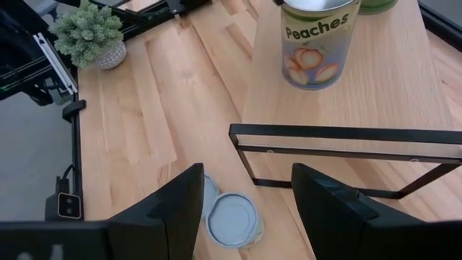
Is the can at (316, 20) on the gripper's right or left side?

right

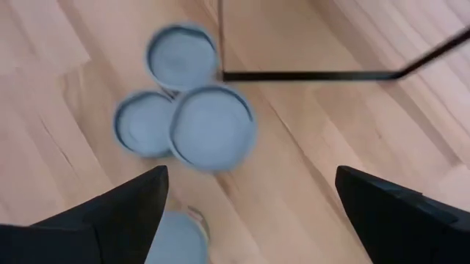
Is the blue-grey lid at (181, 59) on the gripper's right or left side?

left

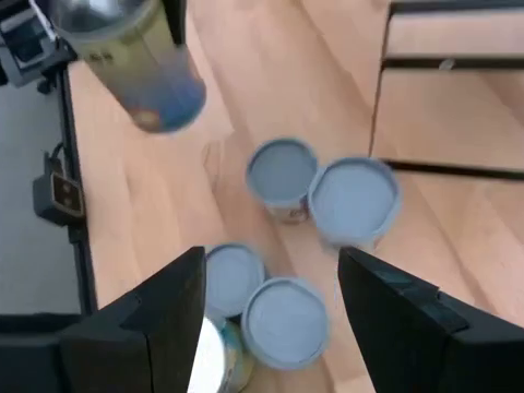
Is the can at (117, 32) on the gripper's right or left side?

left

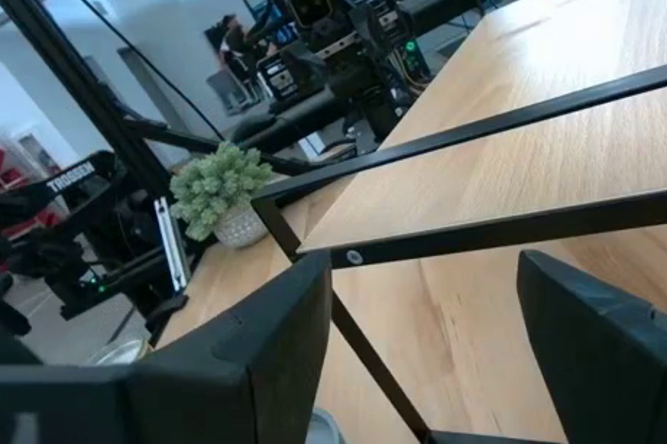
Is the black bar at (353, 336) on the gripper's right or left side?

left

